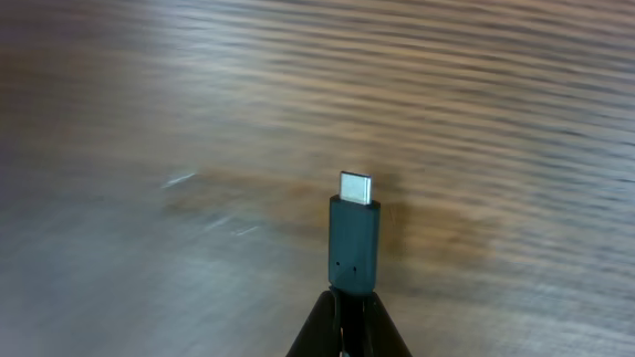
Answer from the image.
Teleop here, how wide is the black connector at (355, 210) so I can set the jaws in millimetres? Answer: 12 millimetres.
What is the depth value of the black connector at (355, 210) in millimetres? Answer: 85 millimetres.
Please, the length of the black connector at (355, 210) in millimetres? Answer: 29 millimetres.
